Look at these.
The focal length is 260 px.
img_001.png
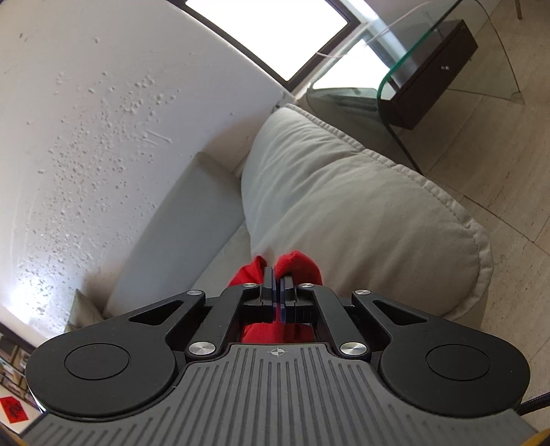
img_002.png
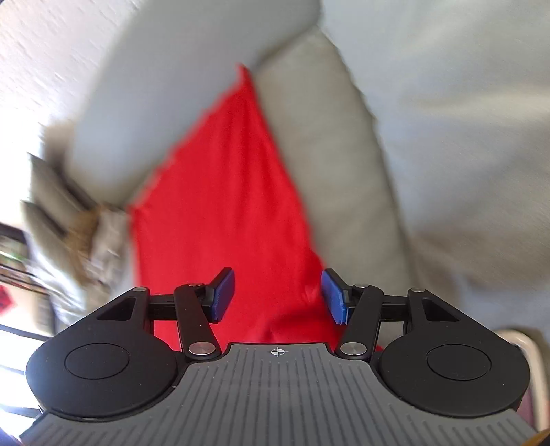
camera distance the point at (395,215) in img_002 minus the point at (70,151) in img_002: -40.2 centimetres
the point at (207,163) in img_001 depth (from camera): 81.1 centimetres
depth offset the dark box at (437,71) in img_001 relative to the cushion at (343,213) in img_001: 15.5 centimetres
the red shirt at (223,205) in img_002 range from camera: 29.3 centimetres
